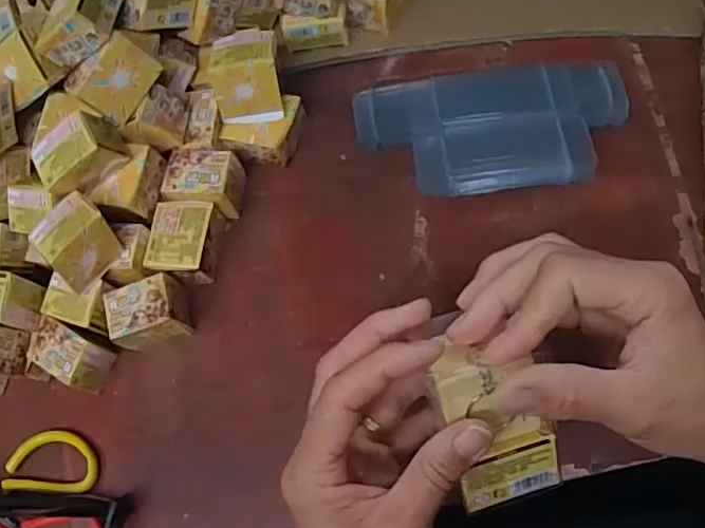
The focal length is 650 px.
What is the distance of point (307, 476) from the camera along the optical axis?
25.6 cm

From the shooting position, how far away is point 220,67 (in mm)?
422

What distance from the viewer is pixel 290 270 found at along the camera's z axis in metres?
0.467

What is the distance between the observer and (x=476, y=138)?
0.451 m

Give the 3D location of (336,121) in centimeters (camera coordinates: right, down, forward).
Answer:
(-1.6, -11.1, 50.1)

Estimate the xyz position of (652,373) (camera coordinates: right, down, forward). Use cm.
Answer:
(11.5, 4.0, 22.9)

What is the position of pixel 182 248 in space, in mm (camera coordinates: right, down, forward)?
(-119, -14, 445)

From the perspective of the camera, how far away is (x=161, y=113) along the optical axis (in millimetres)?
436

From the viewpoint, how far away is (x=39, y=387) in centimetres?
46.9

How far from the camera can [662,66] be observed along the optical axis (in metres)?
0.483

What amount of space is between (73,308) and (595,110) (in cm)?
39.8

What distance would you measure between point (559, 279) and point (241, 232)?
0.972ft

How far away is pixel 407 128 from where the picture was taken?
464mm

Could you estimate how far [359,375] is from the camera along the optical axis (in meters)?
0.252

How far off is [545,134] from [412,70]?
0.408ft

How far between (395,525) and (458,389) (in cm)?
6.2
